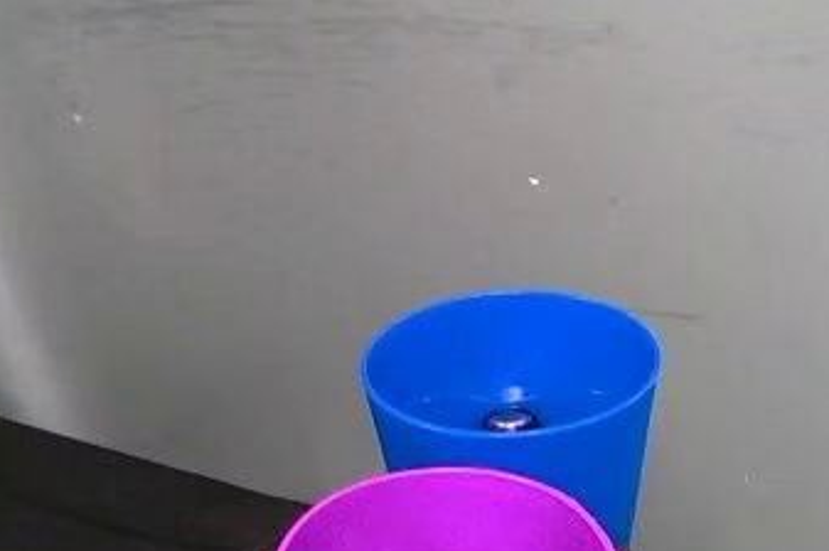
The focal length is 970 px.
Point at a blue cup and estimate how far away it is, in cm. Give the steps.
Pixel: (532, 382)
Edge pixels: (373, 345), (645, 433)
Apparent size = √((645 − 373)² + (433 − 345)²) = 286 px
Real size ≈ 6.2 cm
Depth = focal length × real size / apparent size = 970 × 6.2 / 286 = 21.0 cm
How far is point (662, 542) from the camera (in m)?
0.76
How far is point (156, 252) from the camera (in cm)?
86.8
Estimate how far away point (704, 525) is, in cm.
72.7
